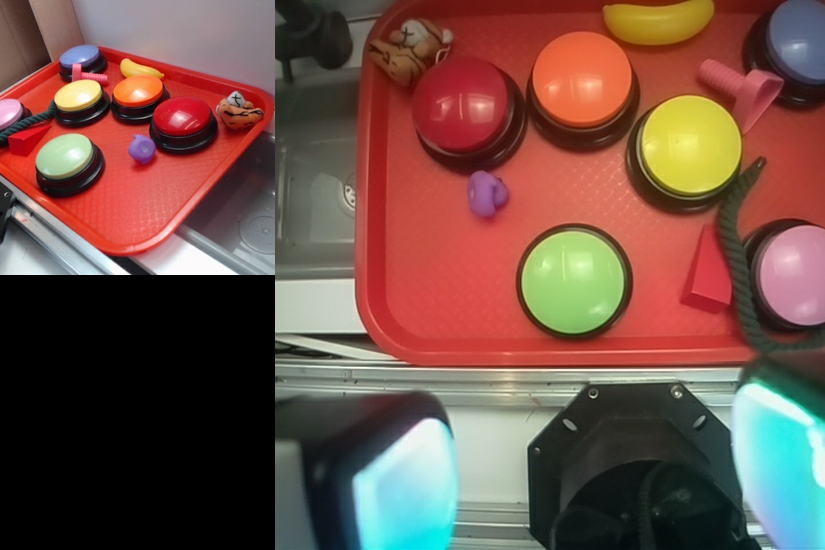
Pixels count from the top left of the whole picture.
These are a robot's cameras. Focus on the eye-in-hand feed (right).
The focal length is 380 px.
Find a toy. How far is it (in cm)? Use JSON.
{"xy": [488, 194], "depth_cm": 26.5}
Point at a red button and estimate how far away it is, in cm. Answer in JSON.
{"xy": [466, 108], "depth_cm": 25.4}
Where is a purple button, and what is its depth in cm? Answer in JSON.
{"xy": [804, 45], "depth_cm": 27.3}
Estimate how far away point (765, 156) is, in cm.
30.1
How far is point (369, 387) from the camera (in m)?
0.286
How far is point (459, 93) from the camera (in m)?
0.252
